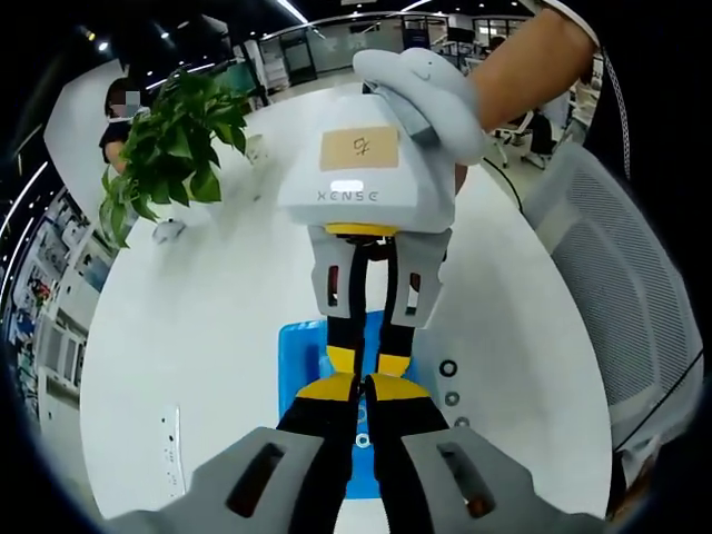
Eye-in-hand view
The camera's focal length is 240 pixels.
What's the depth to the point at x=508, y=258? No need to be exact. Tell me briefly. 28cm.
How far does the point at x=475, y=405 lie from the point of view of this shot? No need to be exact. Tell me briefly. 19cm.
Work out how far the point at x=553, y=338 is from the camera's viewpoint. No need to be exact. Tell me briefly. 20cm, roughly.
